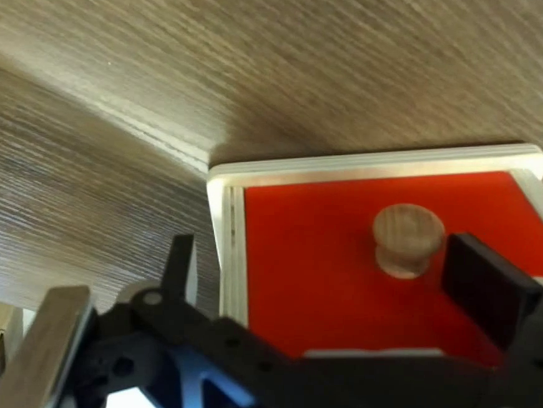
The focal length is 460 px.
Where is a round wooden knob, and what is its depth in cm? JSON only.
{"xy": [408, 240], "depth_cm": 16.2}
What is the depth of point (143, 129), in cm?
20.4
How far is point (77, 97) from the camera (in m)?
0.193
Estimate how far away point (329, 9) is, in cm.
16.7
